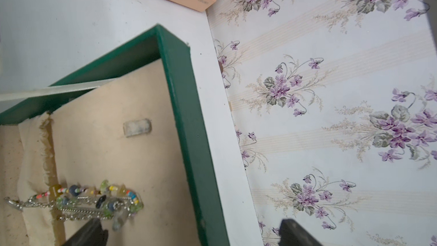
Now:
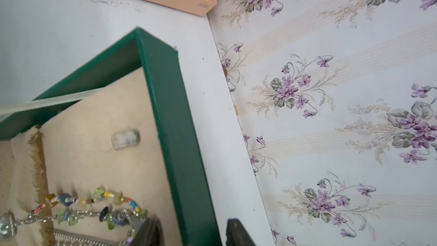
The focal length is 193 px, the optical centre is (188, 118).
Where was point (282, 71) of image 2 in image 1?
[276, 70]
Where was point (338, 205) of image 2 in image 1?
[321, 199]
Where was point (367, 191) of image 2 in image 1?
[348, 187]
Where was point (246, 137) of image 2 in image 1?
[238, 133]
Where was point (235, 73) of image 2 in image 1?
[230, 70]
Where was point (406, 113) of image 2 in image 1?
[386, 115]
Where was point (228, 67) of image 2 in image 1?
[224, 63]
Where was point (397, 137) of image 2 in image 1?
[377, 137]
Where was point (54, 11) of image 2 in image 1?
out of view
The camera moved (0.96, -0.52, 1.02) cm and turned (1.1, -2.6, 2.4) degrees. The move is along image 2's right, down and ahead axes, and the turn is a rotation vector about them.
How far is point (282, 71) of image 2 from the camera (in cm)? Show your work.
In image 1: (276, 70)
Lens distortion: small
Without the rotation = (276, 70) rotated by (-1.1, 2.6, -2.4) degrees = (284, 69)
Parallax in x = 284 - 282 = 2 px, too small to triangulate
Depth ≈ 40.8 cm
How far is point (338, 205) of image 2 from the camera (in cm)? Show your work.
In image 1: (321, 199)
Lens distortion: small, but non-square pixels can throw off triangulation
Depth ≈ 38.5 cm
